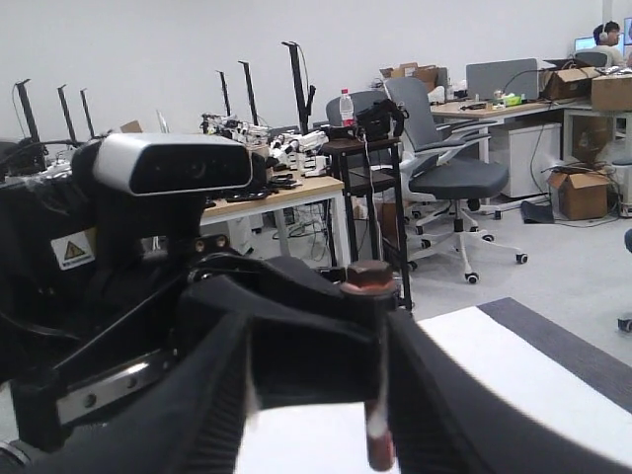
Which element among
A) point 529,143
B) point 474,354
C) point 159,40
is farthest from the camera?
point 159,40

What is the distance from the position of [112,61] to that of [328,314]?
13.693 ft

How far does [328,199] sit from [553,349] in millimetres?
1265

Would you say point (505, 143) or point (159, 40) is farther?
point (159, 40)

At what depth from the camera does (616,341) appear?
1864 mm

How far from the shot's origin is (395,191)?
226.8 centimetres

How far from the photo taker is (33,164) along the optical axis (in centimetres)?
266.9

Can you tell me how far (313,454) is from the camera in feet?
1.836

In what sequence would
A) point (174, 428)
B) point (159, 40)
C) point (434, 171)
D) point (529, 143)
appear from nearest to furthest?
point (174, 428)
point (434, 171)
point (529, 143)
point (159, 40)

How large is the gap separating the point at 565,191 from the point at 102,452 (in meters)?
3.497

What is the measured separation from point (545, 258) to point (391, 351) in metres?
2.845

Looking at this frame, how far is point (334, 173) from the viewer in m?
2.057

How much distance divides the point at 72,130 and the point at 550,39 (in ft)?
14.111

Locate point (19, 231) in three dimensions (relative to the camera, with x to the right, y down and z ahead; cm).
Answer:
(-14.0, 0.8, 23.1)

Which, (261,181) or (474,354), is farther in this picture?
(261,181)

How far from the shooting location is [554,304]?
2.185 meters

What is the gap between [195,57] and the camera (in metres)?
3.972

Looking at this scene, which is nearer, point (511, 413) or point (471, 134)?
point (511, 413)

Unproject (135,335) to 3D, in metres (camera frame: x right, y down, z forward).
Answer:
(-0.068, 0.045, 0.185)

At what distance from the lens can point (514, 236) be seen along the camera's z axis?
9.902 ft

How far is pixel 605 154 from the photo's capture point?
3342 mm

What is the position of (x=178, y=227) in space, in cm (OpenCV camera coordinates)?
(-6.6, 0.6, 23.1)

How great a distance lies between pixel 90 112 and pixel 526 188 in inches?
134.27
